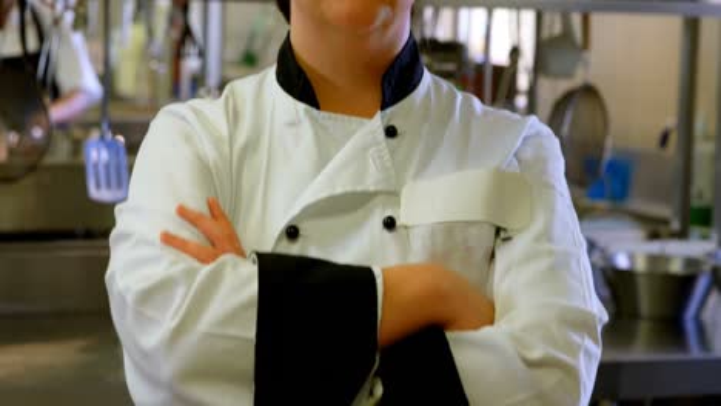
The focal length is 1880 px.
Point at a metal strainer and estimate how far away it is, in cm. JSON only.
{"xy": [583, 133], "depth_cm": 427.6}
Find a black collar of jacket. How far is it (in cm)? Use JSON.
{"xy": [390, 80], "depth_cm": 257.9}
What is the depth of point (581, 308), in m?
2.513
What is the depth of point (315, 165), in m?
2.569
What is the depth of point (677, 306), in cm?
378.6
